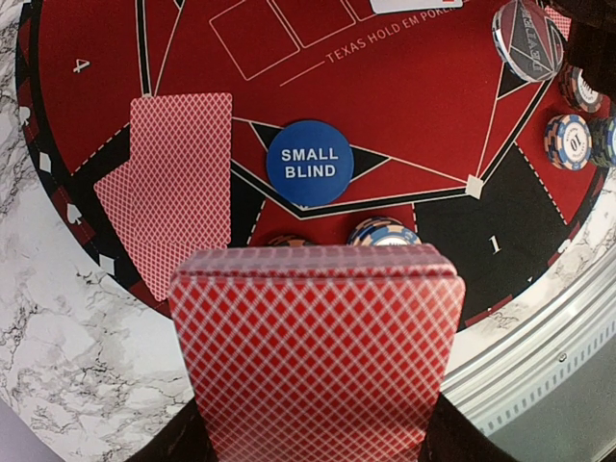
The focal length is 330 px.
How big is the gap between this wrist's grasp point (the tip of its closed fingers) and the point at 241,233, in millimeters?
119

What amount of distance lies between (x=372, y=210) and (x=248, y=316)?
139 millimetres

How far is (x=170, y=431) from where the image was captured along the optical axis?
0.215 feet

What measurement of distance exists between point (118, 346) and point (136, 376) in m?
0.031

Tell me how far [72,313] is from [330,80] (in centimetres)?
24.5

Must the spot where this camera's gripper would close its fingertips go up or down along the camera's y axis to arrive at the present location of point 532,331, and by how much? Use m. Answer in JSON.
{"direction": "down", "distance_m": 0.029}

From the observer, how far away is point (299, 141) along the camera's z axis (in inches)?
6.82

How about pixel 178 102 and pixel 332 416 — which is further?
pixel 178 102

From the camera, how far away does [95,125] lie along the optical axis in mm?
163

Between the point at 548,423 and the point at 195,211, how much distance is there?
0.446 meters

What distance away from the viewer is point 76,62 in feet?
0.488

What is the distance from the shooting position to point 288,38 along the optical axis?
6.27 inches

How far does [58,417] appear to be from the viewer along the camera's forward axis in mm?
229

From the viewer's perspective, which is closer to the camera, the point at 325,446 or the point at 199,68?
the point at 325,446

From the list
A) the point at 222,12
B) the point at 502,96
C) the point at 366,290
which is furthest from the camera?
the point at 502,96

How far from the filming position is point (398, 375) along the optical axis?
69 mm

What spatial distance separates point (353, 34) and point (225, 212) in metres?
0.128

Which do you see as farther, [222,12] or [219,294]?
[222,12]

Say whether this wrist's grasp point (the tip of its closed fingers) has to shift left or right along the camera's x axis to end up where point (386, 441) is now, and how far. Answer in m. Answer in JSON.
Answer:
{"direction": "right", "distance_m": 0.019}

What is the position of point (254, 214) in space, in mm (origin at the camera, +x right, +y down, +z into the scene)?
(-34, -14, 186)

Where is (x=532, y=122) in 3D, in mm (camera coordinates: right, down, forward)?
(152, -80, 181)

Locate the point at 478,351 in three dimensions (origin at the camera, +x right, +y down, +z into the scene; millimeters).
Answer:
(135, 93, 232)

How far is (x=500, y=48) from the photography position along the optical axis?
0.163m

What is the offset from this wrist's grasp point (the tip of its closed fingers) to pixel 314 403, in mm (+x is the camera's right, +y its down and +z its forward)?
(-1, -13, -22)

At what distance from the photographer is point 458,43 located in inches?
6.49

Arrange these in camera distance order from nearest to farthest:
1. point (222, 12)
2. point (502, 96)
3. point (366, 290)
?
point (366, 290) < point (222, 12) < point (502, 96)

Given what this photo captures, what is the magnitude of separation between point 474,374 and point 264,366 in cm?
24.5
